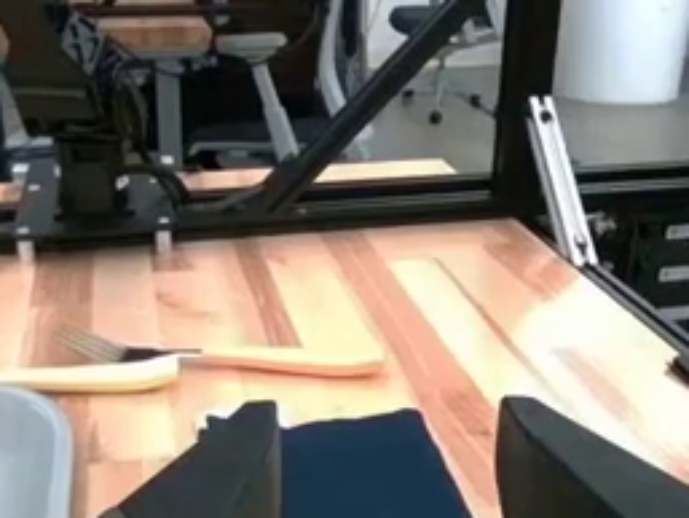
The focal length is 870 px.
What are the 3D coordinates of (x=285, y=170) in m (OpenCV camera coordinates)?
(-0.050, -0.073, 0.729)

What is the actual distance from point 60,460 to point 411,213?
41.6 centimetres

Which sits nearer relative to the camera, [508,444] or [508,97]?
[508,444]

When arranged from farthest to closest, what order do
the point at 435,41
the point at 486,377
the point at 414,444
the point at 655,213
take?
the point at 655,213, the point at 435,41, the point at 486,377, the point at 414,444

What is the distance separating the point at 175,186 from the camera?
28.67 inches

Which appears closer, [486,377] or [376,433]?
[376,433]

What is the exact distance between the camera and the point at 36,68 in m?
0.594

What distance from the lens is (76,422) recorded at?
0.469 meters

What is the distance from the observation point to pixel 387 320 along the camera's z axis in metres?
0.587

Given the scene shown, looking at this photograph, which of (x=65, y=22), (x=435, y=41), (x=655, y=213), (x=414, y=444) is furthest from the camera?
(x=655, y=213)

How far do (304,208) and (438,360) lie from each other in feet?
0.803

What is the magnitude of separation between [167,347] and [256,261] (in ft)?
0.477

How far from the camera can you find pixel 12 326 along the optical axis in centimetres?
57.0

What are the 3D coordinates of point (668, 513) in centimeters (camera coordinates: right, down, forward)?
(2.7, 2.2, 7.4)

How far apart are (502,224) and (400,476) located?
36.6 centimetres

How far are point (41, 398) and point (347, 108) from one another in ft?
1.125

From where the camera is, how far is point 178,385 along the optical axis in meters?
0.508

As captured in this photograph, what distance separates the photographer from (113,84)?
25.03 inches

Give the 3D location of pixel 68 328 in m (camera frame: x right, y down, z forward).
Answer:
(-0.183, 0.046, 0.568)

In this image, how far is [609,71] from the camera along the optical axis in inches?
148.25

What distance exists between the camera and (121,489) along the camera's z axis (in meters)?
0.419

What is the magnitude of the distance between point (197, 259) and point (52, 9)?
212 mm
